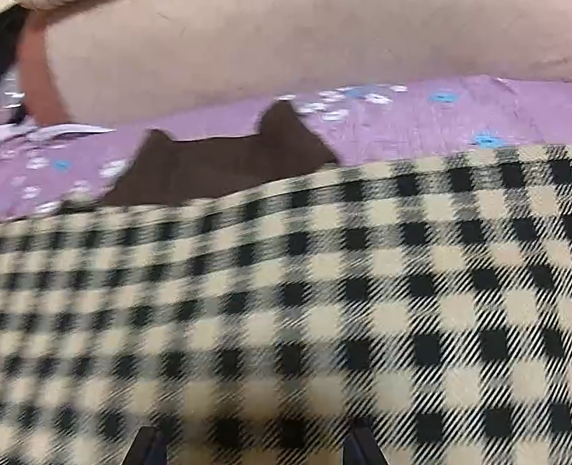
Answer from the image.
How far into the scene is the surface at (533, 403), counting from the camera?
=> 131 millimeters
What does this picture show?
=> A black-and-cream checked cloth fills most of the view, with a dark brown piece of material behind it on a purple floral fabric and a beige surface at the top.
Measure how far the black-and-cream checked garment @ (262, 298) and the point @ (297, 32) are from each other.
=> 355 millimeters
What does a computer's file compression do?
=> It encodes data so that a file takes up less storage space.
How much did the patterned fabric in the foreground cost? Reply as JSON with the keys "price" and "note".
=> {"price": null, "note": "The photo doesn't show what the fabric cost."}
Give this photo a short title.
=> Checked Cloth on Floral Purple
Need the closer of the point @ (297, 32) and the surface at (494, 276) to the camera.
=> the surface at (494, 276)
